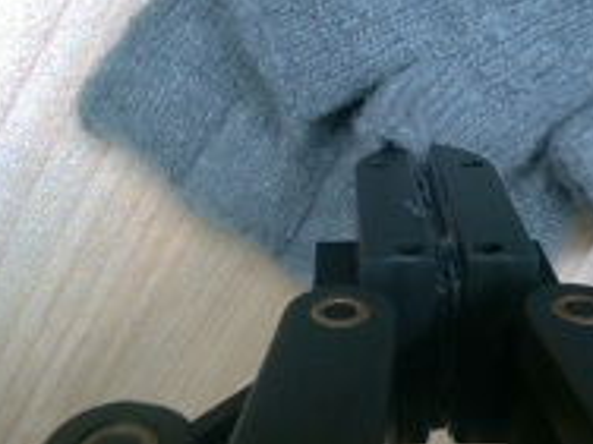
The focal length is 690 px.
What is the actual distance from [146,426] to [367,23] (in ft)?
0.246

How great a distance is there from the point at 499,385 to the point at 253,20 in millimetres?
77

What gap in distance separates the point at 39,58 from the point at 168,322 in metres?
0.053

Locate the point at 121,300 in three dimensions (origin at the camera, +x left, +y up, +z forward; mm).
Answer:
(32, -14, 130)

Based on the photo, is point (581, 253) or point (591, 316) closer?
point (591, 316)

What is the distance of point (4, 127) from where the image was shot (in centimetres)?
12.9

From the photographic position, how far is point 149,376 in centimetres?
13.1

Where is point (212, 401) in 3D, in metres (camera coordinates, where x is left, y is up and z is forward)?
(0.015, -0.034, 0.130)

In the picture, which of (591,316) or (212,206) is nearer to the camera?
(591,316)

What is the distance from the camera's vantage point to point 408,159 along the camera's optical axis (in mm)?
107

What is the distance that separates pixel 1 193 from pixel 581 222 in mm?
105

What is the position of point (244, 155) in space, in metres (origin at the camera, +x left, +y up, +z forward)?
(0.009, 0.012, 0.125)

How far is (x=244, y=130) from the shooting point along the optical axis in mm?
124

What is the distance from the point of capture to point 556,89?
11.6 cm

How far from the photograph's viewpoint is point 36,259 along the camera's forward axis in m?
0.130

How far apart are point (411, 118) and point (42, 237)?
0.231 feet

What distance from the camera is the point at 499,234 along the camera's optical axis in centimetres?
8.4

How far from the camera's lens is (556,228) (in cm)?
11.7

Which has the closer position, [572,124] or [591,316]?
[591,316]

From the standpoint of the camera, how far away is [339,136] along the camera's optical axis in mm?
113
